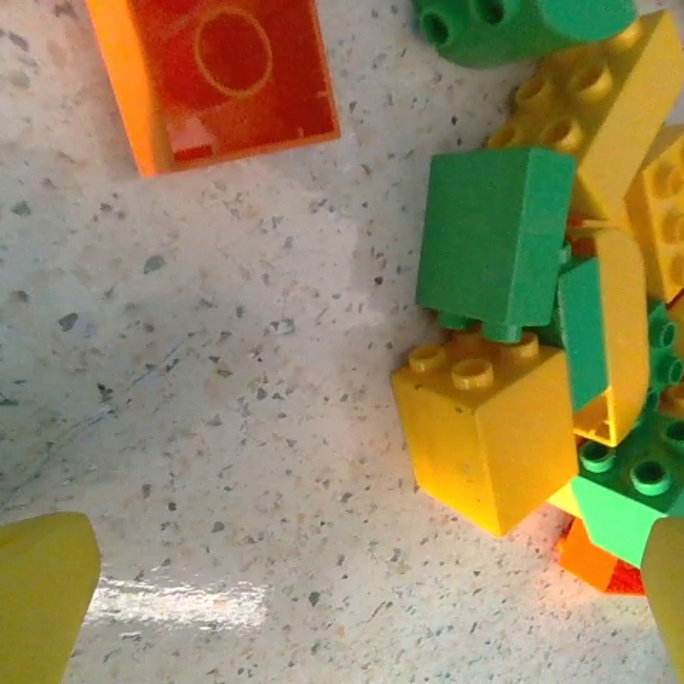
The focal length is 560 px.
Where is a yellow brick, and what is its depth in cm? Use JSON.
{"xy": [485, 412], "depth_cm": 12.3}
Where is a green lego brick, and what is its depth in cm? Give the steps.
Position in the image: (498, 203)
Endpoints: (478, 320), (506, 149)
Span in pixels = √((506 - 478)² + (320 - 149)²) = 173 px
Real span ≈ 3.8 cm
Distance = focal length · real span / span in pixels = 560 · 3.8 / 173 = 12.3 cm
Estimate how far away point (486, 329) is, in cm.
13.0
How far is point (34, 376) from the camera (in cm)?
10.0
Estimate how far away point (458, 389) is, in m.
0.128
